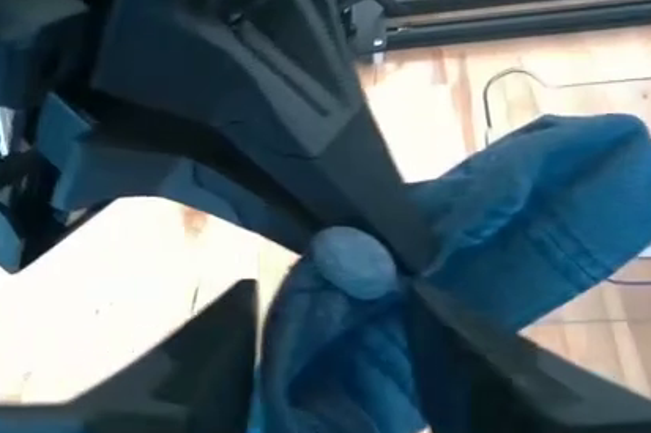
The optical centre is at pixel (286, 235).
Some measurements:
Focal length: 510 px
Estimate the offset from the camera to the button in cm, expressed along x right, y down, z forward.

(1.3, 0.5, 9.8)

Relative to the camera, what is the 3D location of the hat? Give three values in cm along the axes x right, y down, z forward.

(6.0, -0.7, 11.3)

